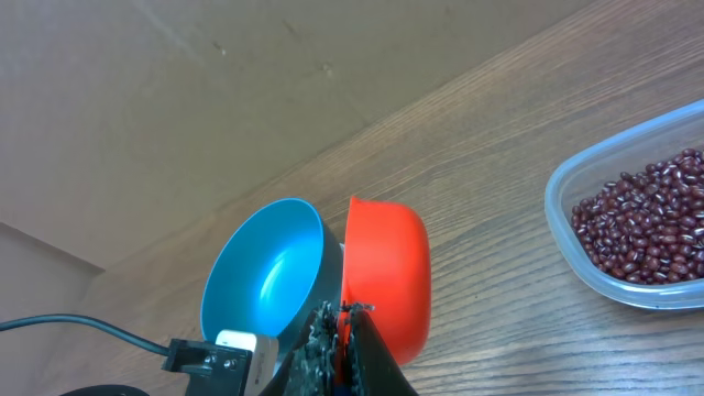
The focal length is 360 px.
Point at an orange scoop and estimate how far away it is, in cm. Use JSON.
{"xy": [387, 249], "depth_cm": 10.8}
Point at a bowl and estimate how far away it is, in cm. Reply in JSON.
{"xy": [653, 141], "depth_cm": 24.4}
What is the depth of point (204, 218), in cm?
73.9
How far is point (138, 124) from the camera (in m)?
0.564
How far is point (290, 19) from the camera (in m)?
0.450
